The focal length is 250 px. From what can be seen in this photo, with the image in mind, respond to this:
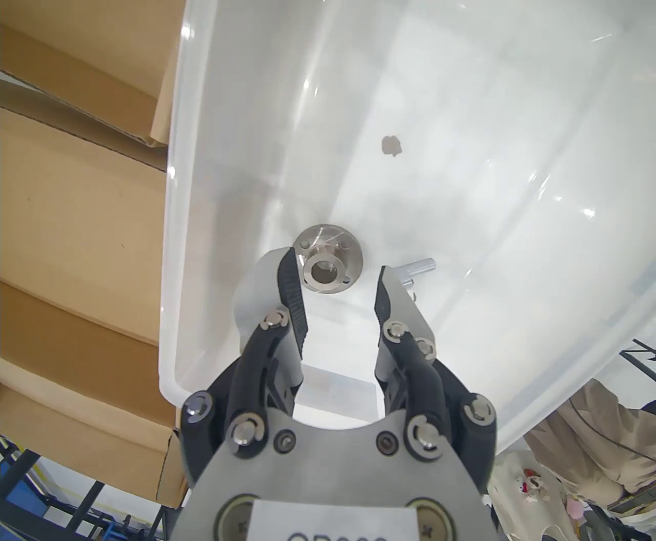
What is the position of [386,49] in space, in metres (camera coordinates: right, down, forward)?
(0.035, -0.121, 0.127)

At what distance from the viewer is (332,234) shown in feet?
0.555

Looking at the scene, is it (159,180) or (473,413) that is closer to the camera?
(473,413)

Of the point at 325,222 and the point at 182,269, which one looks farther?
the point at 325,222

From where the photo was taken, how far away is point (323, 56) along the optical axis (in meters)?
0.130

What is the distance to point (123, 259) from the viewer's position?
19.7cm

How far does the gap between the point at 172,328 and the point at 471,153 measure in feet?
0.640

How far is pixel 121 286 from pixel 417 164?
0.258 m

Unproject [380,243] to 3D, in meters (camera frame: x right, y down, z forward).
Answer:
(0.043, -0.021, 0.181)

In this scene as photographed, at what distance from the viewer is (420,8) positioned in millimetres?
116

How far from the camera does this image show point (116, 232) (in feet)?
0.609

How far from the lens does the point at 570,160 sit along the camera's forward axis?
143 mm

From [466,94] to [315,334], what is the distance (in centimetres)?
20.6

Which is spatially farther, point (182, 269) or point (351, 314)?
point (351, 314)

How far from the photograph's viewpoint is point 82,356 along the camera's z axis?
205mm

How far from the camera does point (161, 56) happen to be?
128mm

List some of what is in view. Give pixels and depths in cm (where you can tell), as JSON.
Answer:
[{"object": "clear plastic bin", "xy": [170, 204]}, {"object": "round metal flange hub", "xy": [328, 258], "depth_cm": 16.9}]

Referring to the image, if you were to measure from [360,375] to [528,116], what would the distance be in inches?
9.72
